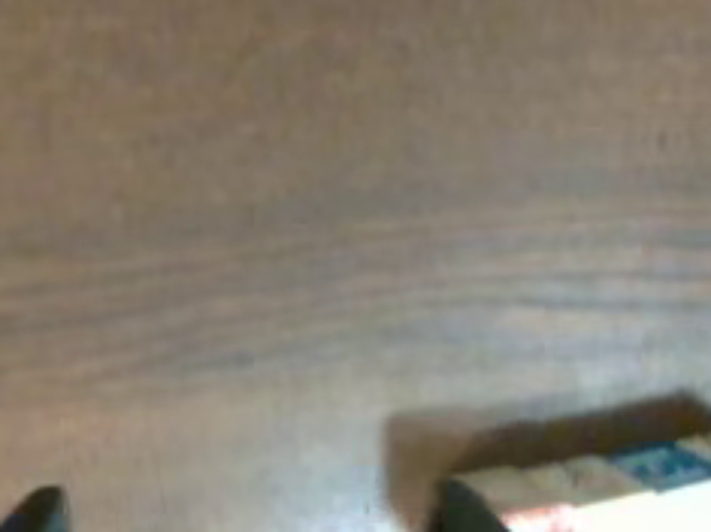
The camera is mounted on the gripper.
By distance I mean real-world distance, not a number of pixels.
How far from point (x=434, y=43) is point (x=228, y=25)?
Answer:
2.5 inches
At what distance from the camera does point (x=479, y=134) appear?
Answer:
11.9 inches
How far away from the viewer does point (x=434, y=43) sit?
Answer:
11.5 inches
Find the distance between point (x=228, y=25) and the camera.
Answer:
10.4 inches
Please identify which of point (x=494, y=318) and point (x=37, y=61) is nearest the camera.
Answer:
Point (x=37, y=61)
